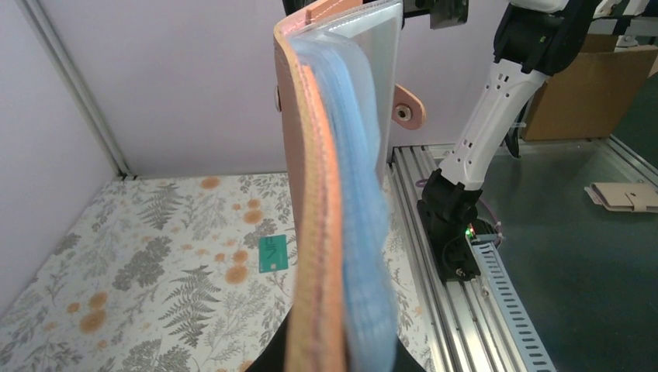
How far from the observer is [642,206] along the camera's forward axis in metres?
0.67

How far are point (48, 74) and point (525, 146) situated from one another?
3.639 feet

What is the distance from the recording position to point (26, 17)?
0.64 metres

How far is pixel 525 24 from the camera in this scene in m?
0.41

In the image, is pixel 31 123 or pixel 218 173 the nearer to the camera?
pixel 31 123

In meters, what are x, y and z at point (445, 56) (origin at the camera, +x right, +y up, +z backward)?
(0.257, 0.286, -0.745)

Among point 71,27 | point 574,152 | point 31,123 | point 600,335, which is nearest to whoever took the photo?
point 600,335

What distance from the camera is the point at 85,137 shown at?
2.548 feet

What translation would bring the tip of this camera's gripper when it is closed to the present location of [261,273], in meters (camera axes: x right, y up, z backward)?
(-0.128, -0.126, -0.516)

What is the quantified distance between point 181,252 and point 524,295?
62.5 cm

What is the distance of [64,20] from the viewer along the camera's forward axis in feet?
2.19

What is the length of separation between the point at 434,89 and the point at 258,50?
0.41 metres

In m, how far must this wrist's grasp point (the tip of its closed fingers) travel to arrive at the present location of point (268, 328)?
0.49

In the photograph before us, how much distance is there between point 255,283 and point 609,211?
0.72 meters

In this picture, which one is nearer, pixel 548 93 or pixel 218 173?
pixel 548 93

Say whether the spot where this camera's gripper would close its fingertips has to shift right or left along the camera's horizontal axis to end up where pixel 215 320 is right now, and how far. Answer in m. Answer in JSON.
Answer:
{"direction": "left", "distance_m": 0.189}

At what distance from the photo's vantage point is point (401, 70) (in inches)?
29.95

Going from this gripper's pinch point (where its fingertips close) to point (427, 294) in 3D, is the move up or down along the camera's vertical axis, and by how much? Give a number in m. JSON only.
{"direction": "down", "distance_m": 0.152}

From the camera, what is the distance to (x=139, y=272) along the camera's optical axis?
62.2 centimetres

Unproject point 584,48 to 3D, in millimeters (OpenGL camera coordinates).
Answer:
(568, 305, -741)

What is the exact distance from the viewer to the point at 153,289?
593mm

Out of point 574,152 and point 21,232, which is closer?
point 21,232

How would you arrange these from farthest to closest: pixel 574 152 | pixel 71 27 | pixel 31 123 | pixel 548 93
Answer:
pixel 574 152 → pixel 548 93 → pixel 71 27 → pixel 31 123

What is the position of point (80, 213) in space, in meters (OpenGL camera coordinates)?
(-0.564, -0.064, -0.749)

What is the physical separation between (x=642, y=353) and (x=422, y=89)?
23.92 inches

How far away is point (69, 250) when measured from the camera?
67.0 centimetres

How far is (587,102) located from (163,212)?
1038 mm
